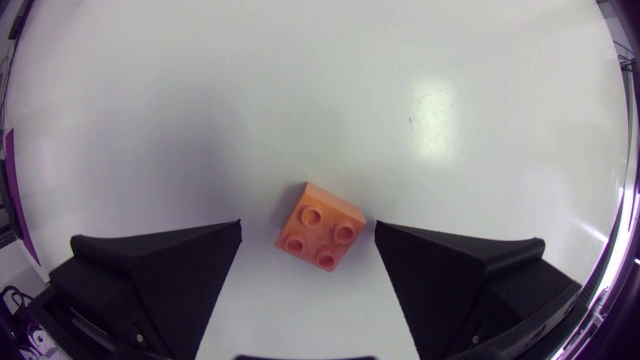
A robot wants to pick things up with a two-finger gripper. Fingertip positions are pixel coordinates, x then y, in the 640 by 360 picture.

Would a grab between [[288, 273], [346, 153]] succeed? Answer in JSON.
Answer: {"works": true}

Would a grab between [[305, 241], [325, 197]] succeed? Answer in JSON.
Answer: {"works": false, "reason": "too_narrow"}

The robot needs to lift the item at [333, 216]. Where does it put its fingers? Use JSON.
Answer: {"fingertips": [[271, 197], [363, 245]]}

